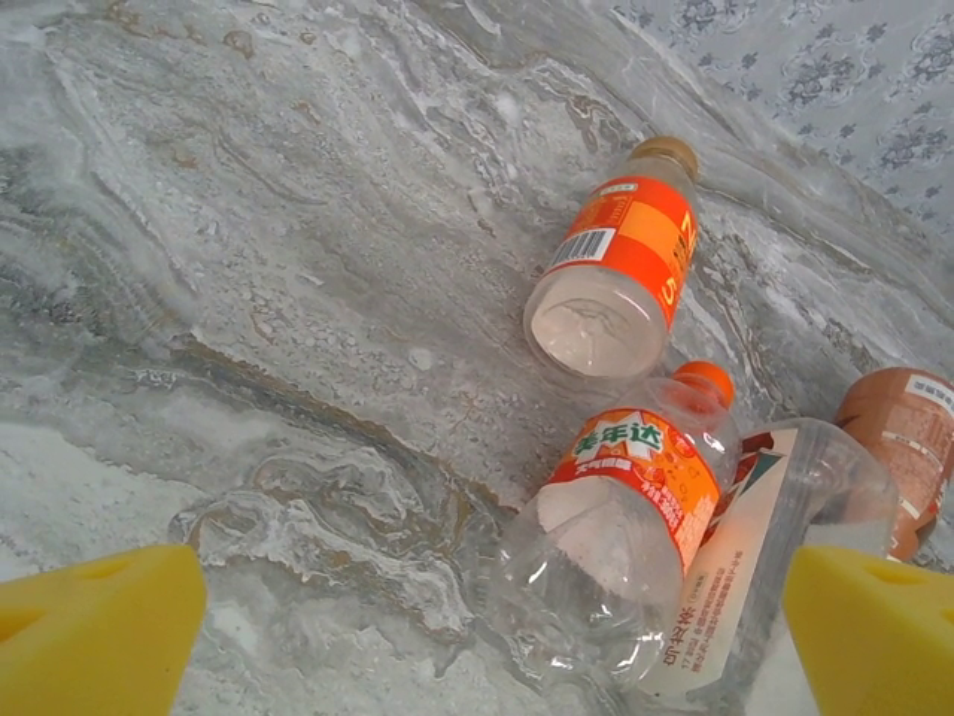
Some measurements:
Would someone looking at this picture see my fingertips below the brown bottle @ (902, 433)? yes
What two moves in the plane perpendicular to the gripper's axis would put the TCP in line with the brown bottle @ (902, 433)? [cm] 20.2 cm right / 8.3 cm down
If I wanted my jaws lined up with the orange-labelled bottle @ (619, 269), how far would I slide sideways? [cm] 4.8 cm right
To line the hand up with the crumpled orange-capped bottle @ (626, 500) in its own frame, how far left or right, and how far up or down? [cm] 4.4 cm right / 5.1 cm down
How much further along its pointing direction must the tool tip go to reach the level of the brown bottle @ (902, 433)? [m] 0.174 m
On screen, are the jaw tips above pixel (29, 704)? yes
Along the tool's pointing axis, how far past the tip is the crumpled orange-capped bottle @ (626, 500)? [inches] 3.2 in
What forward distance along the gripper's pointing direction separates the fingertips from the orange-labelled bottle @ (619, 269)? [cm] 14.6 cm
